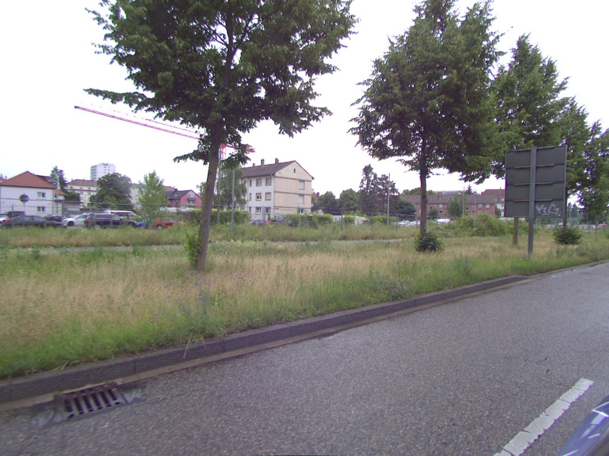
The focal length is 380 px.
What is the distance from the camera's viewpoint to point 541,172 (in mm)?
16731

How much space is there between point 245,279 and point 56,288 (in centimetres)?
316

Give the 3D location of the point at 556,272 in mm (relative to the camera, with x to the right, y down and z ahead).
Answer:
(8030, 1376, 12152)

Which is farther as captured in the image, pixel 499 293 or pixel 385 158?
pixel 385 158

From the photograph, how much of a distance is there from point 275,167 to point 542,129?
57117 millimetres

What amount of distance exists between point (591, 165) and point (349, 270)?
2680cm

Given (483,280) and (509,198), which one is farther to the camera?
(509,198)

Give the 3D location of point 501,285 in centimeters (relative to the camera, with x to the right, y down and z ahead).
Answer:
(483, 137, 935)

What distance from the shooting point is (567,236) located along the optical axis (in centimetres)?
2851

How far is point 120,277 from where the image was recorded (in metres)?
7.66

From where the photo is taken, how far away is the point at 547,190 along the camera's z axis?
1659cm

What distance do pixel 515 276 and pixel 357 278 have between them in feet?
17.6

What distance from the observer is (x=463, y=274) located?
920 centimetres

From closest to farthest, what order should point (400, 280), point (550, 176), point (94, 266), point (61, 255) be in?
point (400, 280) < point (94, 266) < point (61, 255) < point (550, 176)

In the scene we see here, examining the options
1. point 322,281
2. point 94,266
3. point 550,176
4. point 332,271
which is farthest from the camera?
point 550,176

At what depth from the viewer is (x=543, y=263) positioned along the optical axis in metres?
12.3

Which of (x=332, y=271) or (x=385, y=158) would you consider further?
(x=385, y=158)

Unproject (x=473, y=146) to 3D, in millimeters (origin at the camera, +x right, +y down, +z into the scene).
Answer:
(7031, -3290, 15767)

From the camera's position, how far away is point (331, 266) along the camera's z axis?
950 centimetres

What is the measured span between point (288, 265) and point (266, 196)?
65822 mm

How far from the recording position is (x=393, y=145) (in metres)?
15.4

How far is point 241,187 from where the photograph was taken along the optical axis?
66887 mm

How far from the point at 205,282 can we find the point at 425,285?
451 cm
